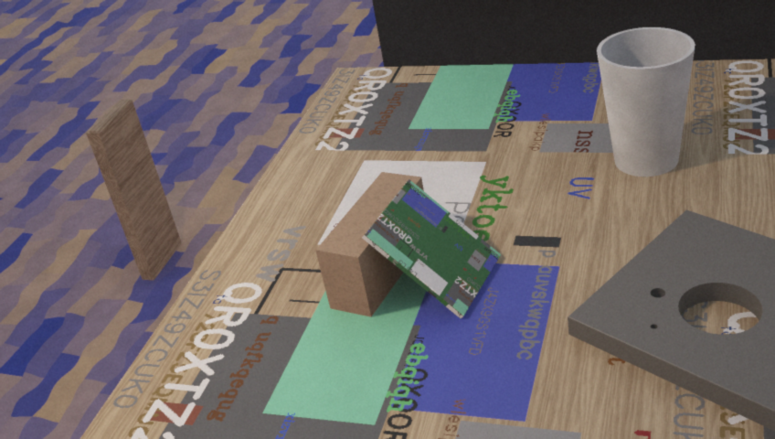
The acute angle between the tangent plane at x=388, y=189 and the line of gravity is 90 degrees.
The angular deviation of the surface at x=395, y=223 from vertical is 49 degrees.
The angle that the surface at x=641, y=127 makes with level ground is 84 degrees.
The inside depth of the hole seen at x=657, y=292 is 0.007m.
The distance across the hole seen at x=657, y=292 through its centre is 0.010m.
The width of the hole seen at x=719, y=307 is 0.050m.
